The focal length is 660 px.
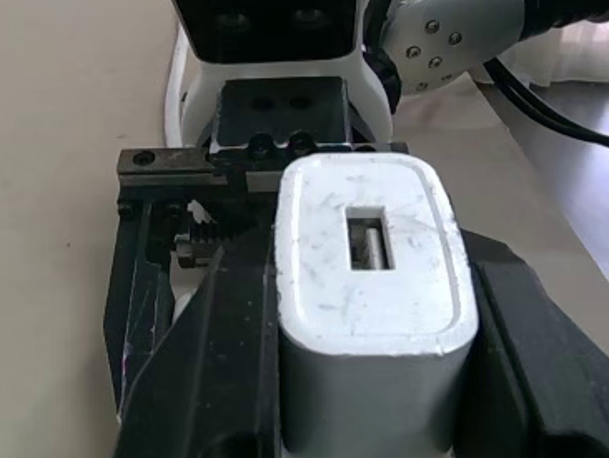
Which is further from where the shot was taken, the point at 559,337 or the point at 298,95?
the point at 298,95

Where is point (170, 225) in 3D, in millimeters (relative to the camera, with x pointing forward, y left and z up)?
(175, 36, 1)

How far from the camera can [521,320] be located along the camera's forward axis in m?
0.072

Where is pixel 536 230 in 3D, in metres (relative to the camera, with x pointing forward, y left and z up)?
(0.242, -0.085, 0.000)

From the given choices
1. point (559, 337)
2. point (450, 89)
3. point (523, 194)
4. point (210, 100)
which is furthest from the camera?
point (450, 89)

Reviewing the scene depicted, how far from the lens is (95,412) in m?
0.177

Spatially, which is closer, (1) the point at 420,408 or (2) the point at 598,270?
(1) the point at 420,408

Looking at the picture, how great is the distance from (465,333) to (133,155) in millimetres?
128

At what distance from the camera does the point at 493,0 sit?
247 millimetres

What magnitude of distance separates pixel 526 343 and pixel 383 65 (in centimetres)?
17.5

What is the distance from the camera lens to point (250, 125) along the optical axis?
0.166 meters

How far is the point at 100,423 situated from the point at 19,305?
2.28 inches

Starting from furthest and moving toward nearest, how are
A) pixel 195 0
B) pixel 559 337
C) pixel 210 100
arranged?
pixel 210 100 → pixel 195 0 → pixel 559 337

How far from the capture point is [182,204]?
6.97 inches

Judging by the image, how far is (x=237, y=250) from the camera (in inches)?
3.39

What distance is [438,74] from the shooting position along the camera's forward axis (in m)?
0.268

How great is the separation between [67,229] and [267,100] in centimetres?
10.9

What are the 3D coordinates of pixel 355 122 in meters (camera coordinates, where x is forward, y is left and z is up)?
(0.183, -0.014, 0.030)

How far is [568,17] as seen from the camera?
0.263 meters

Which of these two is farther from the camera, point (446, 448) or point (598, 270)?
point (598, 270)

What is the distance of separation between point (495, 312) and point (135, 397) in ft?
0.130

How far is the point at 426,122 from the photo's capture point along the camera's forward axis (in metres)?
0.303

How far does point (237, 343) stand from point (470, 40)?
220 millimetres
